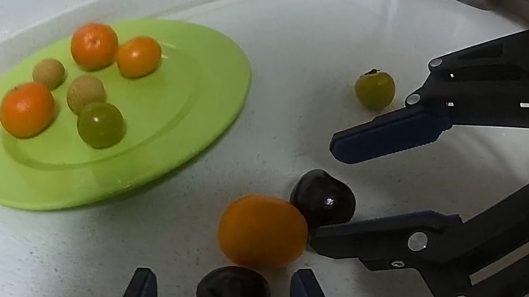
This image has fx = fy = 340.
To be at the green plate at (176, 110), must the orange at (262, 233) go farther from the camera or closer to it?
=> farther
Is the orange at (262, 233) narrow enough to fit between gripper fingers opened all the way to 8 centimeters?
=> Yep.
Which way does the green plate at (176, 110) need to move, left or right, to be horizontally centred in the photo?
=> right
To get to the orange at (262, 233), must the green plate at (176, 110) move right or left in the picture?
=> right
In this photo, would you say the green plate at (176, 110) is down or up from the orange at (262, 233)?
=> up
